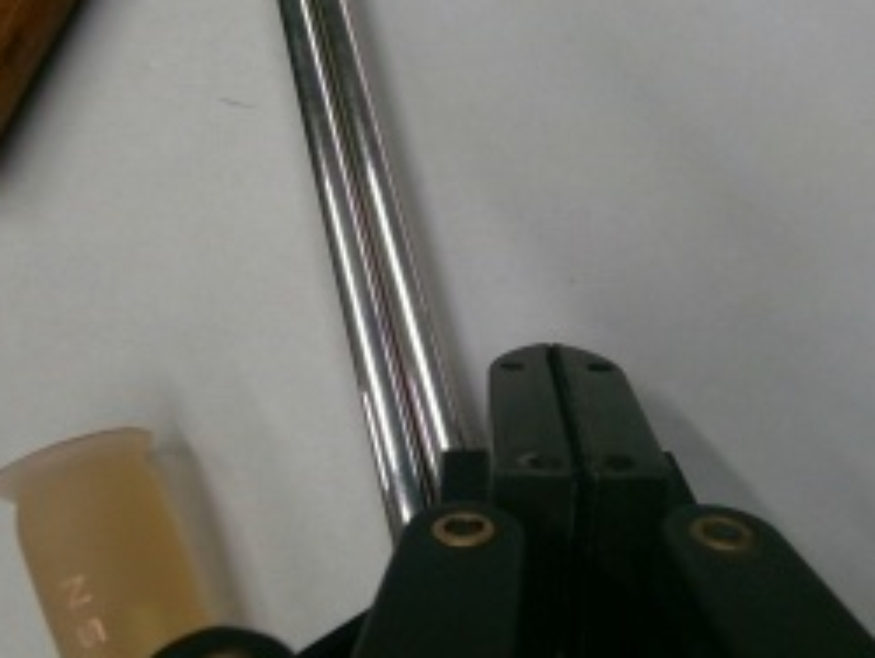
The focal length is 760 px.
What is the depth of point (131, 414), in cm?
11.4
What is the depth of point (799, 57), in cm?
12.3
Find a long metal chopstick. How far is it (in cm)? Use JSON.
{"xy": [414, 418], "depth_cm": 9.6}
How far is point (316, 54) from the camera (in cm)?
12.5
